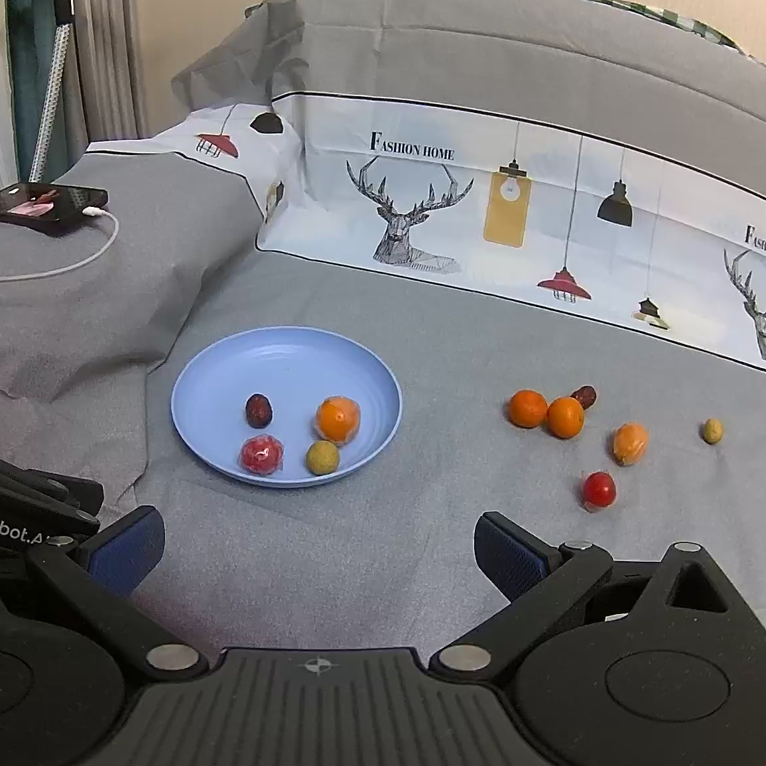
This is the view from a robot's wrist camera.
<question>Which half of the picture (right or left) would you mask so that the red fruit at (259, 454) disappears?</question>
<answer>left</answer>
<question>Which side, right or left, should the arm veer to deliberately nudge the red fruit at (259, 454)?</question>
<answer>left</answer>
